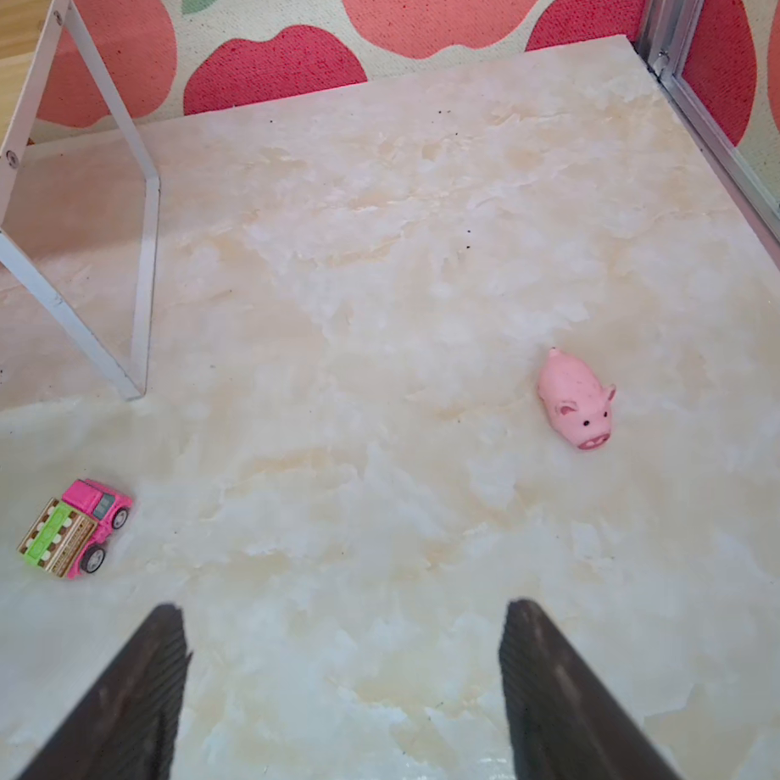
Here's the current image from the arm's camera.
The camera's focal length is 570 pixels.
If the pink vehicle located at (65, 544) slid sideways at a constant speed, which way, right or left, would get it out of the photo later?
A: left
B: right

B

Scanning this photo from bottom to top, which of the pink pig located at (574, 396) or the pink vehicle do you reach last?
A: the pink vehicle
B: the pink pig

B

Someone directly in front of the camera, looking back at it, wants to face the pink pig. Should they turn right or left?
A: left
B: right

A

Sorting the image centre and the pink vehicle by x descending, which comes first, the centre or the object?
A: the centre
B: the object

A

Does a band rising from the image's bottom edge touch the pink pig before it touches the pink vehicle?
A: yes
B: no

B

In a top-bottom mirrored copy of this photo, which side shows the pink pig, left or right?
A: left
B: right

B

